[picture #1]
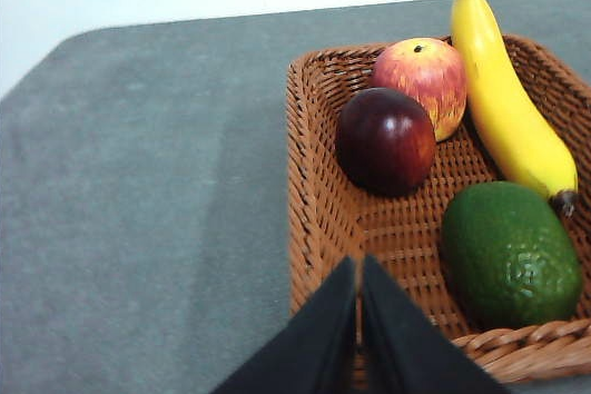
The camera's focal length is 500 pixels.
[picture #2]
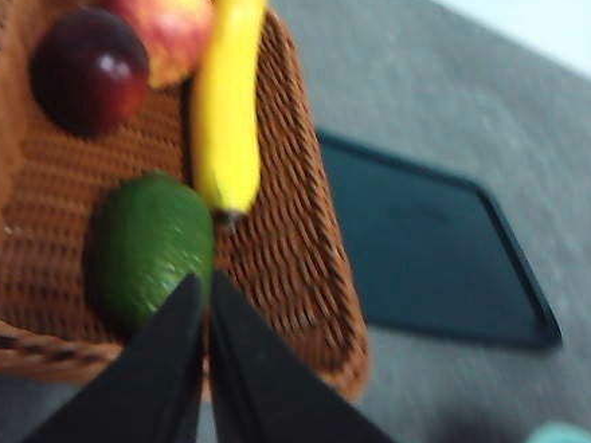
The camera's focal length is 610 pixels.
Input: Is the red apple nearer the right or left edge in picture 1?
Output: right
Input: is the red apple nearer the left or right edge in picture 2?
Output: left
